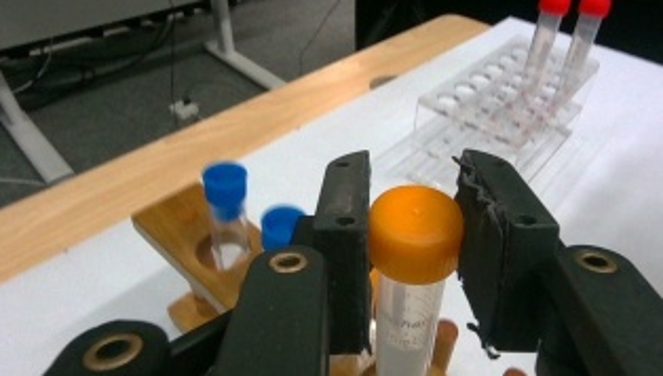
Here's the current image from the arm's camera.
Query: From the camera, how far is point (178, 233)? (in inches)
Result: Approximately 8.1 in.
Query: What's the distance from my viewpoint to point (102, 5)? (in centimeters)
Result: Its depth is about 153.5 cm.
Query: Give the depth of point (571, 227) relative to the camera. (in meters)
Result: Approximately 0.321 m.
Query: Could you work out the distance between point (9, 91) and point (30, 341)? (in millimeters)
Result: It's about 1452 mm.
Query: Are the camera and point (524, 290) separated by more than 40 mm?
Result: yes
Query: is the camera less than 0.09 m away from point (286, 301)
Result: yes
